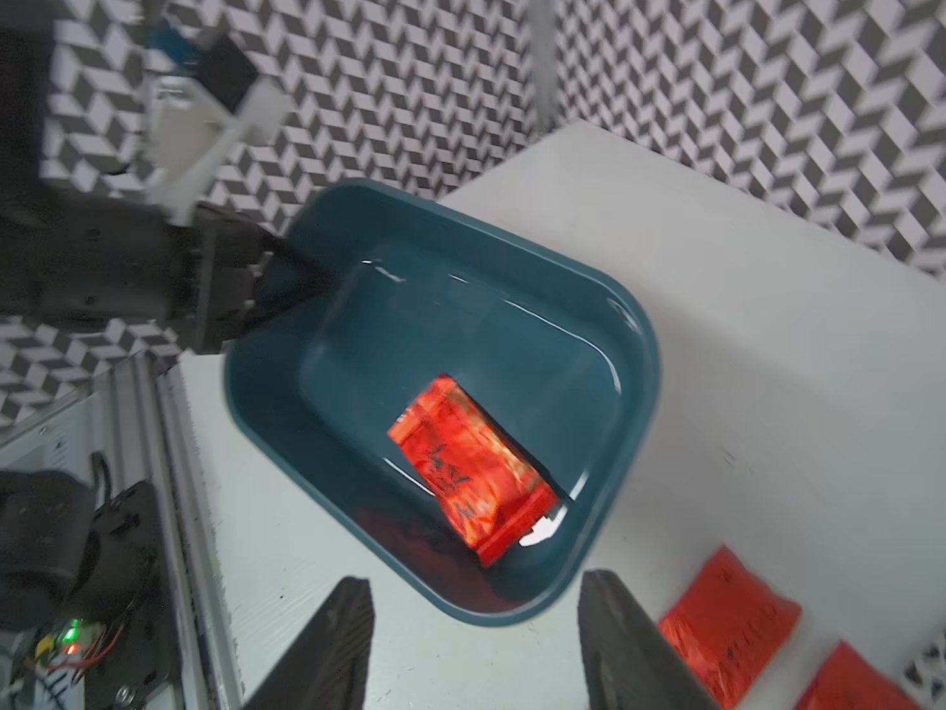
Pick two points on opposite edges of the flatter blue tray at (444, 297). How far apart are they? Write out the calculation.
True span ~ 16.5 cm
Edge pixels: (364, 542), (514, 236)
Span in pixels = sqrt((514 - 364)**2 + (542 - 236)**2) = 341 px
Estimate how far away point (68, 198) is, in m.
0.194
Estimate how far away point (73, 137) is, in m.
0.442
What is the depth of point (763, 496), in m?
0.328
